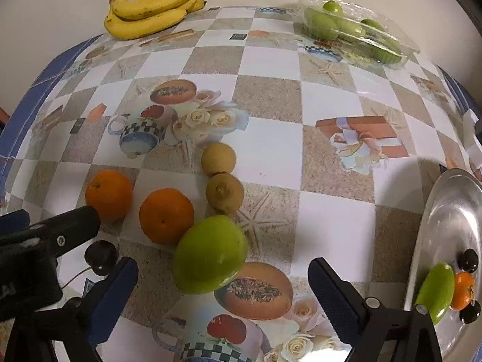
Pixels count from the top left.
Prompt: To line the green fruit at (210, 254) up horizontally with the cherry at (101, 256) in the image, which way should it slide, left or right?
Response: left

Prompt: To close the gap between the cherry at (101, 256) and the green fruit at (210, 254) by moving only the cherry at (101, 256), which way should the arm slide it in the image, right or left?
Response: right

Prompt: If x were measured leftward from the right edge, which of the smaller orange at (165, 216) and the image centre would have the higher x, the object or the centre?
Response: the object

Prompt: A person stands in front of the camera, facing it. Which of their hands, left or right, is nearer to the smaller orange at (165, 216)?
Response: right

